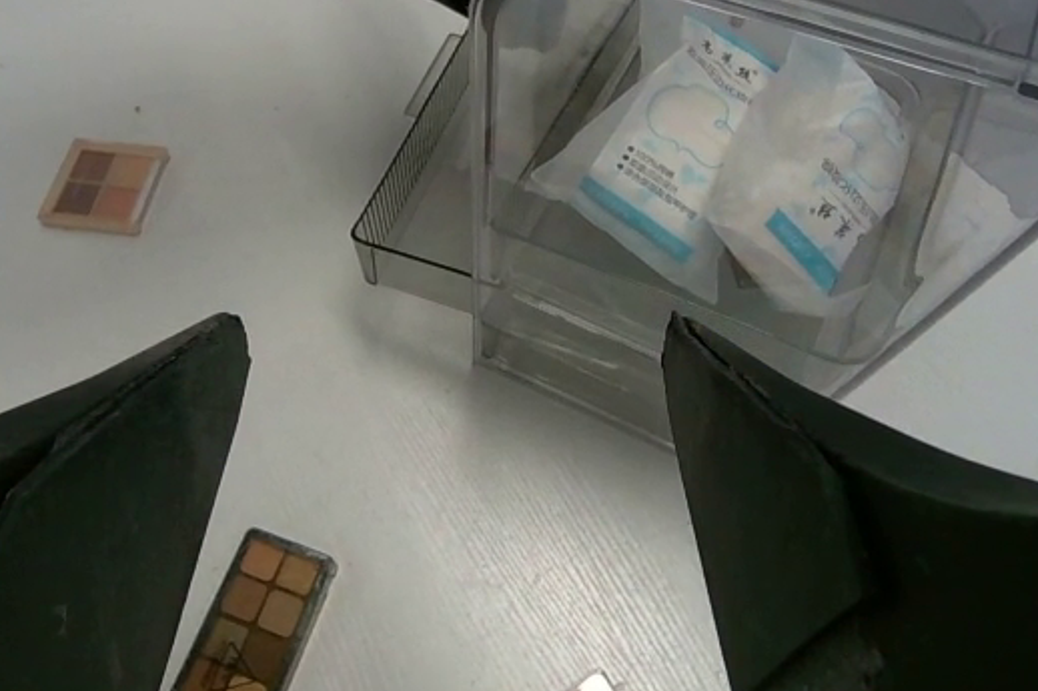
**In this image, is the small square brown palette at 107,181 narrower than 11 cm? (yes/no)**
yes

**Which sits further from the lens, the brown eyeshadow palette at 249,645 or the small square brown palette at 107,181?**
small square brown palette

